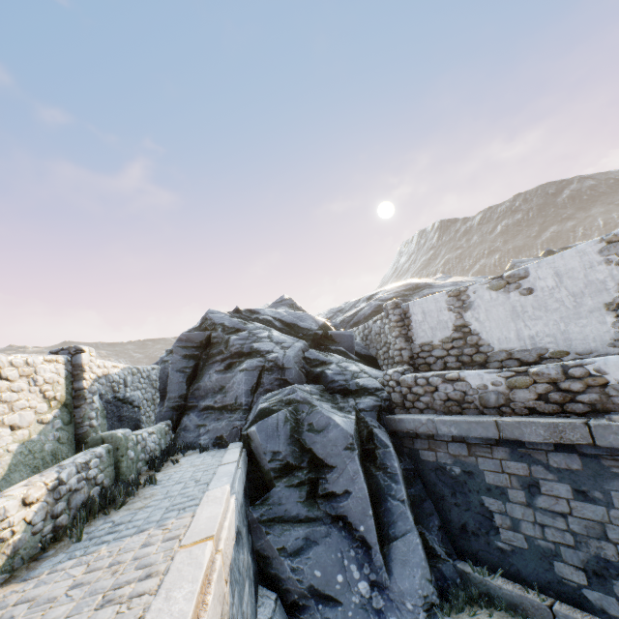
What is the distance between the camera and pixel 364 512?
670cm

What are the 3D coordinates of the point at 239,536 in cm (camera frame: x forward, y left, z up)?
(507, 115, -372)

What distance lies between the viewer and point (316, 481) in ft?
24.1

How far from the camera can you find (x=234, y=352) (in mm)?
10016

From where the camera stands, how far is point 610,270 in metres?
5.59

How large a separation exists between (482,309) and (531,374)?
2008mm

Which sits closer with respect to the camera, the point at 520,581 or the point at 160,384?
the point at 520,581

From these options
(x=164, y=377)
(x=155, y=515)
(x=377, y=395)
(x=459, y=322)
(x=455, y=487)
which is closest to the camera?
(x=155, y=515)

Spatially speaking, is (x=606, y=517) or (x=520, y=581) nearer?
(x=606, y=517)

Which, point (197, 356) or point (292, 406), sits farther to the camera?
point (197, 356)

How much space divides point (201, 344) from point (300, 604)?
788 centimetres

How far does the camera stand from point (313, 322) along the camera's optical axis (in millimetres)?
12242

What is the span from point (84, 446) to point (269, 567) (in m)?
4.64

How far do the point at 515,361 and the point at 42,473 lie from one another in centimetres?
914

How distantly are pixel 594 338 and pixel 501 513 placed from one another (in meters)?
3.83

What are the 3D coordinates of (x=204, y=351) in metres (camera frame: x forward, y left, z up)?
(11.40, 3.86, -1.55)

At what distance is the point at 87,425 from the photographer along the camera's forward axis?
6809 mm

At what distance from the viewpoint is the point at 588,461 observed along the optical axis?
5.11 metres

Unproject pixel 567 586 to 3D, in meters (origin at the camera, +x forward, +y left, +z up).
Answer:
(5.16, -4.29, -4.62)

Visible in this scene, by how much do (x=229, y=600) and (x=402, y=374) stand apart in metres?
6.25

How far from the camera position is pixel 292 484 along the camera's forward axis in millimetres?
7094

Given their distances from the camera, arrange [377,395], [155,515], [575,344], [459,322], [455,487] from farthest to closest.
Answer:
[377,395] > [459,322] > [455,487] > [575,344] > [155,515]

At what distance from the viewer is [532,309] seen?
6.64 meters
